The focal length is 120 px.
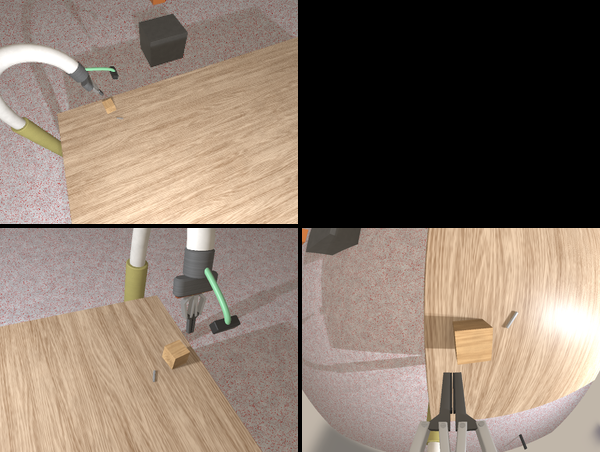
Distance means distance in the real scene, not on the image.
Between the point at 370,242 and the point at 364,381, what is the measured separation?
4.764 feet

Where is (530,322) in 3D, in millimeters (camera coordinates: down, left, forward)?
(-35, -162, 213)

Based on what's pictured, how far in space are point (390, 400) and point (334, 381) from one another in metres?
1.008

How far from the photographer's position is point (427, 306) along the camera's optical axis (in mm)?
195

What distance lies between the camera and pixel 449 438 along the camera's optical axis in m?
1.744

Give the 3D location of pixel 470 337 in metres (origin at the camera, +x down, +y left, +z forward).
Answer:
(-0.003, -0.025, 0.163)

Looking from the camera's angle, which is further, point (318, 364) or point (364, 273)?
point (318, 364)

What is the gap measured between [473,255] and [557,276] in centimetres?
20.2

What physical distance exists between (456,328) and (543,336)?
0.711 feet

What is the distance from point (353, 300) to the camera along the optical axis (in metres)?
0.803

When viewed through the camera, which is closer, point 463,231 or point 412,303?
point 463,231

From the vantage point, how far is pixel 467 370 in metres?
0.248

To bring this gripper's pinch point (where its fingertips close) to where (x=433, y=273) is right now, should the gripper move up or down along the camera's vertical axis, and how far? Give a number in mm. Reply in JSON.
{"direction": "up", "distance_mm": 144}

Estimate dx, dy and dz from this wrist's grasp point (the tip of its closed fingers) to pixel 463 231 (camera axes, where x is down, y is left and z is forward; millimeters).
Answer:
(-217, -20, 21)

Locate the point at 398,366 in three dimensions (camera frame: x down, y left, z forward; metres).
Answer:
(0.255, 0.500, 1.073)

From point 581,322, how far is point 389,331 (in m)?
1.164

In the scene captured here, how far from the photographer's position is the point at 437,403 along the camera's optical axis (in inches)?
11.33

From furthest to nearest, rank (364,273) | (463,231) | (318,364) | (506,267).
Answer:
(318,364) > (364,273) > (506,267) > (463,231)

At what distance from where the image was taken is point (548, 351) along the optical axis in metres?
0.245

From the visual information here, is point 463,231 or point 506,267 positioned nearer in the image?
point 463,231

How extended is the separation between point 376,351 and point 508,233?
1.214 m

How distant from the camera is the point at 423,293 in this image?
0.839 metres

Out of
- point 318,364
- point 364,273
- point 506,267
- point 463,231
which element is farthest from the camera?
point 318,364

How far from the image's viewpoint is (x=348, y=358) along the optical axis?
1021 millimetres

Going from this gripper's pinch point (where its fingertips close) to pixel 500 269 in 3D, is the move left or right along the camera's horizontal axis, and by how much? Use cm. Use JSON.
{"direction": "right", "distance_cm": 8.4}

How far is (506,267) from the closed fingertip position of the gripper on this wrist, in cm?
19.6

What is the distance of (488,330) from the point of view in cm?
16.0
